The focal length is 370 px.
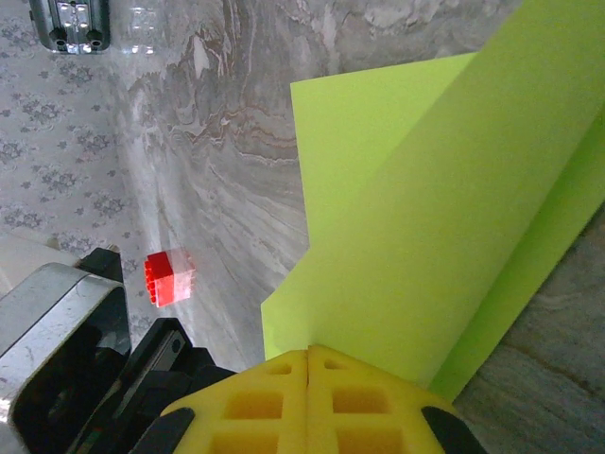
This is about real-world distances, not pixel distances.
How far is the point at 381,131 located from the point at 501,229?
3.3 cm

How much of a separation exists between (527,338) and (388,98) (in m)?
0.053

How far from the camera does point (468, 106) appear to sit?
2.37 inches

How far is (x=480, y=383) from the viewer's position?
7.7cm

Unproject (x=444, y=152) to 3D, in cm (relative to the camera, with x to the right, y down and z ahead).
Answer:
(2.5, -1.3, 6.4)

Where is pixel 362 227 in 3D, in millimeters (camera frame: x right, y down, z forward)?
(12, 0, 78)

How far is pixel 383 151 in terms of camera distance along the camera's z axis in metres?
0.082

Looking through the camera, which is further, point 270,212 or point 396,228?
point 270,212

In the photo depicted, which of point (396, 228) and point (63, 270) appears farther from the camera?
point (63, 270)

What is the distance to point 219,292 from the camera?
243mm

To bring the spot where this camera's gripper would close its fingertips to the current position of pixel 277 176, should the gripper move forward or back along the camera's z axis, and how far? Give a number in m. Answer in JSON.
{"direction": "forward", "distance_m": 0.041}

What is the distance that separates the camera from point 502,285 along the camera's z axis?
0.214ft

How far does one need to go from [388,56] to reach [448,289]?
0.162ft

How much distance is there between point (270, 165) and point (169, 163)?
174mm

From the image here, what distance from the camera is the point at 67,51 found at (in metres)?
0.389

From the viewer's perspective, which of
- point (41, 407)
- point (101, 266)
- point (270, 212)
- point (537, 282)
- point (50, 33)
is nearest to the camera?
point (537, 282)

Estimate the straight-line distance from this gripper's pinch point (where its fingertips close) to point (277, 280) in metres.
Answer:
0.066

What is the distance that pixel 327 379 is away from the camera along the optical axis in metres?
0.074

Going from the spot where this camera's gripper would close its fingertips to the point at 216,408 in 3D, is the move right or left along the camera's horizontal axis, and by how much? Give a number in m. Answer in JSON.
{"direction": "left", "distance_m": 0.016}

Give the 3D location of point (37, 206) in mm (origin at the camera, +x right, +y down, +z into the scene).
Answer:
(-444, -35, 608)

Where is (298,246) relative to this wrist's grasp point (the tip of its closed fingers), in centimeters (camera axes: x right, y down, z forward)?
(-0.3, -2.9, 4.0)

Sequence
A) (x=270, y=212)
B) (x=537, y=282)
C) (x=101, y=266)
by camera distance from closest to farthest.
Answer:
1. (x=537, y=282)
2. (x=101, y=266)
3. (x=270, y=212)

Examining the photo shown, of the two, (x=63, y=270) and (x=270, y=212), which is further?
(x=270, y=212)

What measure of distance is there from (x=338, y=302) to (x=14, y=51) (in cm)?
73.6

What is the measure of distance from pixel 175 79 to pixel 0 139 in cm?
53.9

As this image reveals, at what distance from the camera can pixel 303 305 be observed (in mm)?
91

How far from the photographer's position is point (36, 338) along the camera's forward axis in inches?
3.44
